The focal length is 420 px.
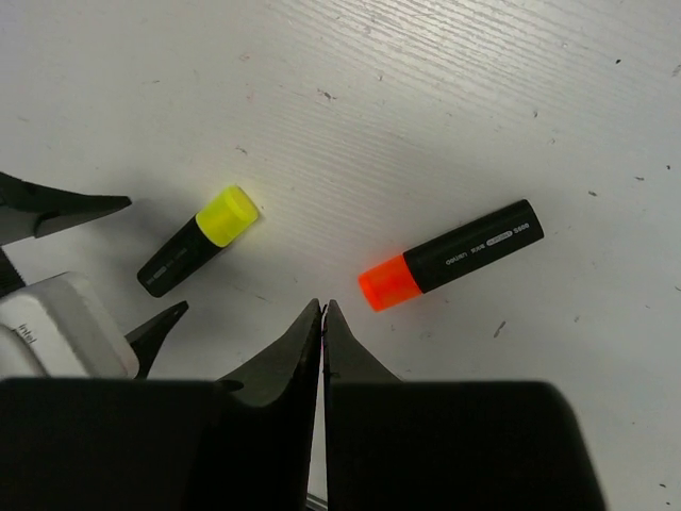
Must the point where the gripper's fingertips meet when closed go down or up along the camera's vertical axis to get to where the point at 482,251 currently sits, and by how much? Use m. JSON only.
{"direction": "up", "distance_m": 0.022}

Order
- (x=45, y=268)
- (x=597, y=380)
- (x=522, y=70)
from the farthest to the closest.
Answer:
(x=45, y=268)
(x=597, y=380)
(x=522, y=70)

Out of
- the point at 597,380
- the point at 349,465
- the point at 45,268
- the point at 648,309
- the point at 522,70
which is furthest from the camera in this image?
the point at 45,268

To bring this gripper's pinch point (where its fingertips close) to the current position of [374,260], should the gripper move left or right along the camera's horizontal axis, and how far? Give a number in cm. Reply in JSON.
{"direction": "right", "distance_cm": 2.7}

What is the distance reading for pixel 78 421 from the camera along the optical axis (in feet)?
0.106

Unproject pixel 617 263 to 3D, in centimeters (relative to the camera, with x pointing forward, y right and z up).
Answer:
(22.6, 15.1, -0.1)

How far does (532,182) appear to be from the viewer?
221 mm

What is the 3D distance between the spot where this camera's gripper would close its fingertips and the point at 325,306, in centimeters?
11.9

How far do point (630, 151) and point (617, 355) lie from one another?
11.8cm

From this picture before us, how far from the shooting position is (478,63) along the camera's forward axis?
0.679 ft

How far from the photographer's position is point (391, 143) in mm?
231

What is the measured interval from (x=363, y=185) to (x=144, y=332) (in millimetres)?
150

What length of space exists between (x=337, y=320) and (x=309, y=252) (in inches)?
5.79

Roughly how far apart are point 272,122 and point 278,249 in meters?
0.078

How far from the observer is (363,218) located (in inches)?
9.83

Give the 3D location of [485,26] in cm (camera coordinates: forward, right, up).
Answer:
(20.1, 7.0, 11.5)

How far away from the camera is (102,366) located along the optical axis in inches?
4.80

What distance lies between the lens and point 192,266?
27.5cm

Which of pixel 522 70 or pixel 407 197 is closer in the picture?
pixel 522 70

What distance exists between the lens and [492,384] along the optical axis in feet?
0.113

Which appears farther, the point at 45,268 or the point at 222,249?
the point at 45,268

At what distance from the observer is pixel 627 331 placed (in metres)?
0.238

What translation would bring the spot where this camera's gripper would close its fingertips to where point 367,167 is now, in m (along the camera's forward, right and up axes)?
(0.089, 0.022, 0.070)

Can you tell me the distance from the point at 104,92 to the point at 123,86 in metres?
0.015

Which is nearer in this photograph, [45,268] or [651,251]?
[651,251]

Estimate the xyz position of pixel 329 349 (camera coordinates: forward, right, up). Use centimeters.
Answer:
(9.7, -0.3, -2.0)

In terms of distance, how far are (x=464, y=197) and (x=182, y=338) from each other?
8.96 inches
